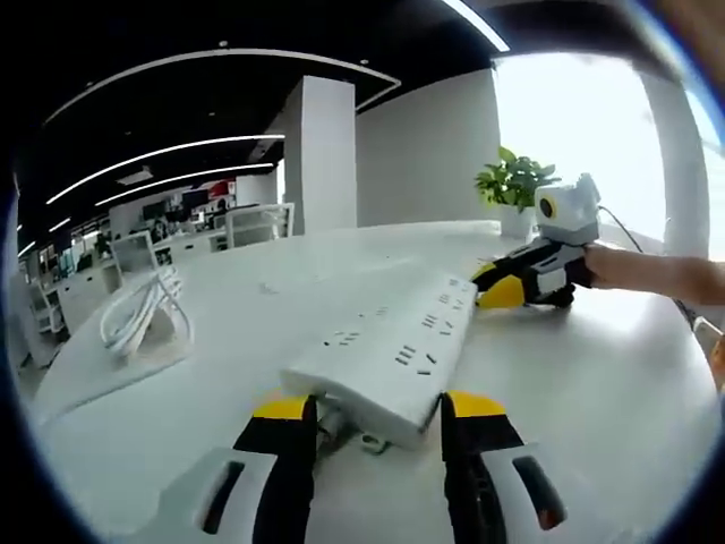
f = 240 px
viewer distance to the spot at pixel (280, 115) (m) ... 3.17
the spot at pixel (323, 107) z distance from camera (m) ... 2.38
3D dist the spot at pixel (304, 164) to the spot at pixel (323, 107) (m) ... 0.85
